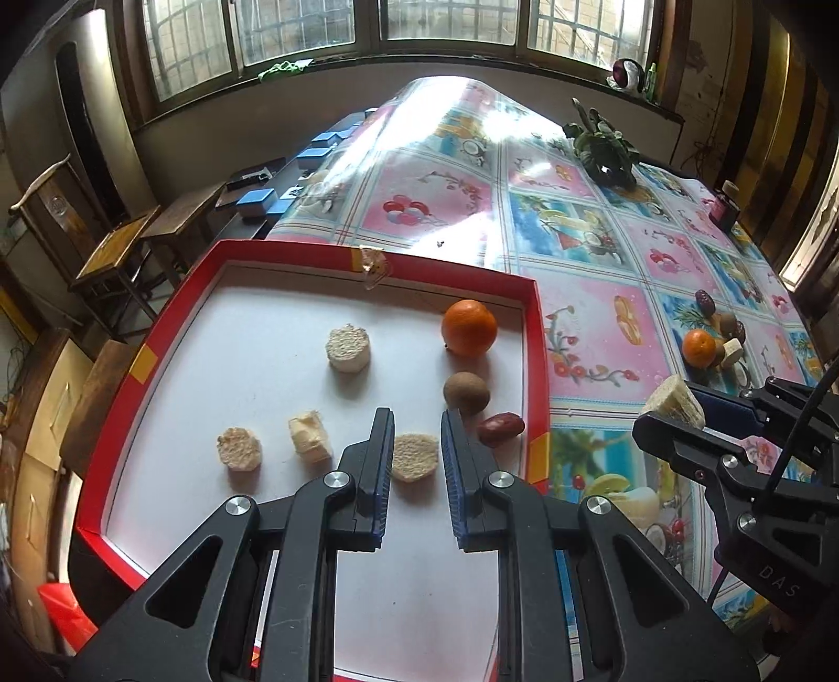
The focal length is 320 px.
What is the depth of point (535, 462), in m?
0.151
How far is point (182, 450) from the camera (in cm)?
15.8
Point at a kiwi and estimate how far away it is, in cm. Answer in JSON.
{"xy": [464, 389], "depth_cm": 17.1}
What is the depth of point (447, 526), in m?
0.145
